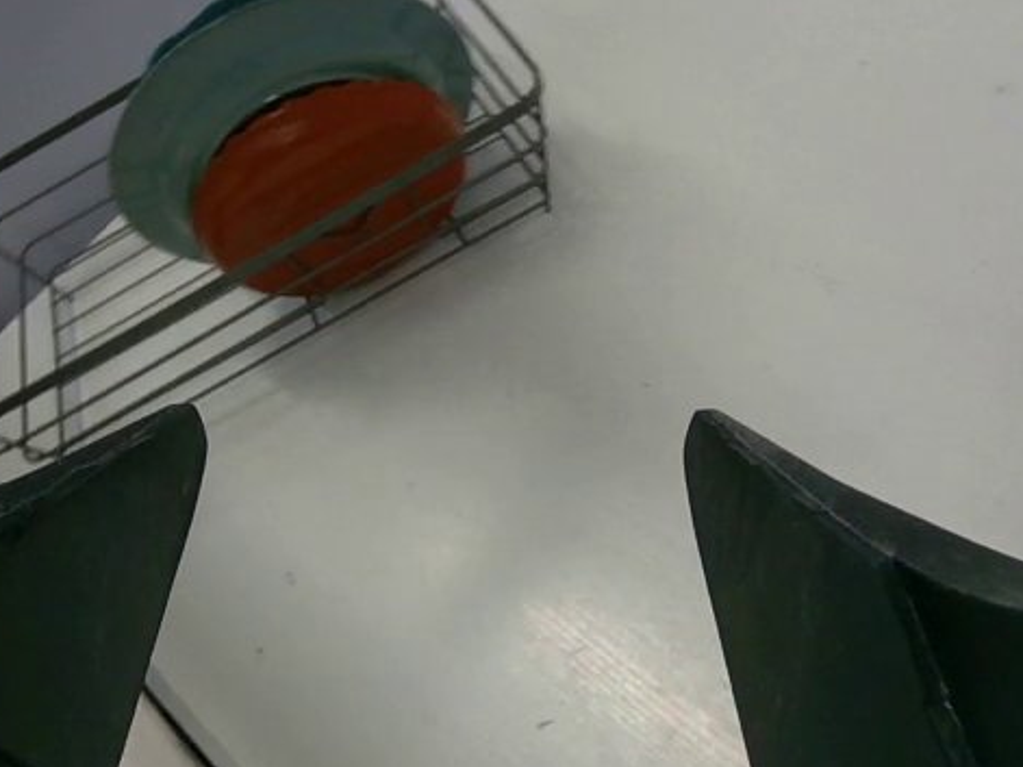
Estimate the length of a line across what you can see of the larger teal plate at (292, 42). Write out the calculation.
Real size ≈ 20.0 cm
Opposite edges: (113, 193), (437, 12)
Size in pixels = √((437 − 113)² + (193 − 12)²) = 371 px
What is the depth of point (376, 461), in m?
0.496
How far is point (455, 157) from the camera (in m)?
0.495
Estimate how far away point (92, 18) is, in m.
0.713
